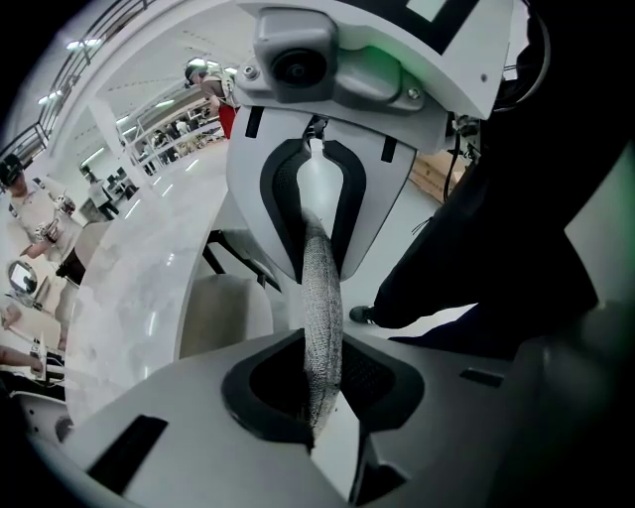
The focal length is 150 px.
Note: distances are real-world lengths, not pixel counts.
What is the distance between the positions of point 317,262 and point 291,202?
0.059 metres

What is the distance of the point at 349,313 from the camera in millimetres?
1014

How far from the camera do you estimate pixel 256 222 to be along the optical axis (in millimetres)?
103

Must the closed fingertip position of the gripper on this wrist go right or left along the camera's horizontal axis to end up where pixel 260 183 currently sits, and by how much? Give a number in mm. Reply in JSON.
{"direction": "left", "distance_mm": 47}

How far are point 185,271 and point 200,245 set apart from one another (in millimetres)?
48

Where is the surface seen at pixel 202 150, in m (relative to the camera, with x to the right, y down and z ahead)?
(-0.617, -0.560, 0.587)

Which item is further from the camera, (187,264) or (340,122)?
(187,264)

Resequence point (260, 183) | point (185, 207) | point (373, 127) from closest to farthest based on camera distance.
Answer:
point (373, 127), point (260, 183), point (185, 207)

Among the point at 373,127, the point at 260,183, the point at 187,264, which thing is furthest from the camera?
the point at 187,264

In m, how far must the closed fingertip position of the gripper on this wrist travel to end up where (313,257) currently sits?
0.058

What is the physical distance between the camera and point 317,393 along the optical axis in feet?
0.188

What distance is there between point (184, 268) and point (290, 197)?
0.203m

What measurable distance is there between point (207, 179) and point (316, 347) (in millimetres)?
486

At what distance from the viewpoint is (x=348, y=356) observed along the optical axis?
66 millimetres

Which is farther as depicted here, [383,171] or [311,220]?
[311,220]

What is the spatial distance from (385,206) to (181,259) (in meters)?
0.286

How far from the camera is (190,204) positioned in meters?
0.275

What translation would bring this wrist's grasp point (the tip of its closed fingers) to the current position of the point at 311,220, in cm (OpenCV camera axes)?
(-1.3, -7.9, 0.1)

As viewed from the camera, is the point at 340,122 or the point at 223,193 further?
the point at 223,193

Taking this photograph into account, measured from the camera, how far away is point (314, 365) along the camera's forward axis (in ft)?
0.205

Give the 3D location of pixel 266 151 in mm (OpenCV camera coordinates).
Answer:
(-33, -65, 81)

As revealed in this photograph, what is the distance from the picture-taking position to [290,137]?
0.078 metres

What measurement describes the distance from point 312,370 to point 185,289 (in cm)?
20.6

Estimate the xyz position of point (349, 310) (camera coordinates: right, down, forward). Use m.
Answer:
(0.228, 0.402, 1.030)

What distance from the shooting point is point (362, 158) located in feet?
0.270

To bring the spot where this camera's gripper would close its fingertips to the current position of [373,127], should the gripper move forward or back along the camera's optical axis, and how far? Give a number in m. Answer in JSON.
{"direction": "back", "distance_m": 0.040}

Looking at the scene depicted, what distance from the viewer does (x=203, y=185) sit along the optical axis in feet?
1.051
